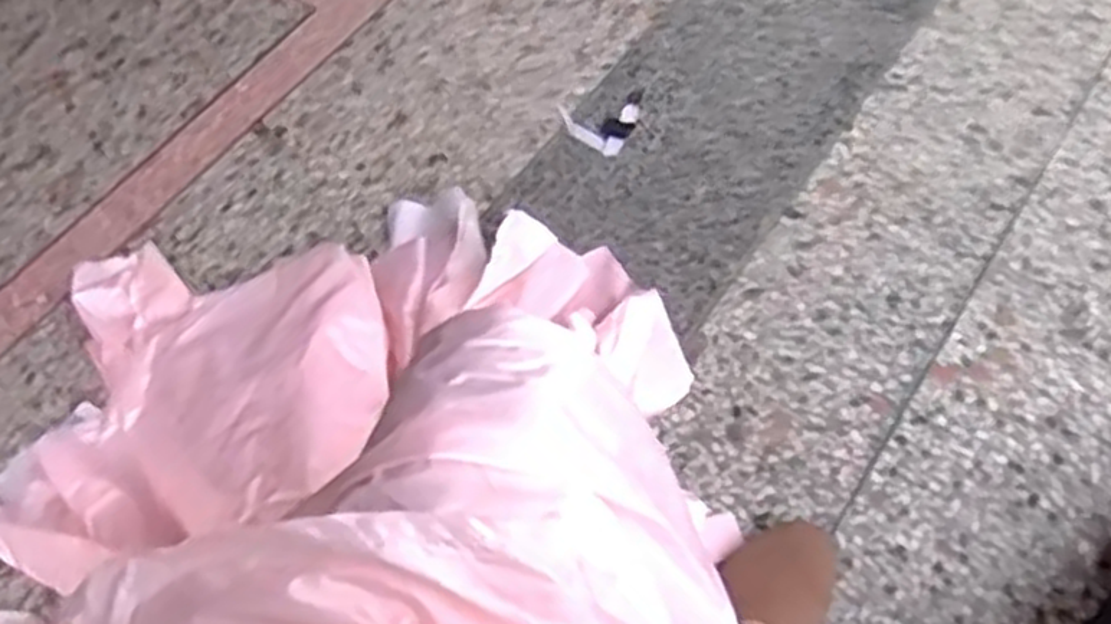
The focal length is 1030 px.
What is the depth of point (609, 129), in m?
1.137
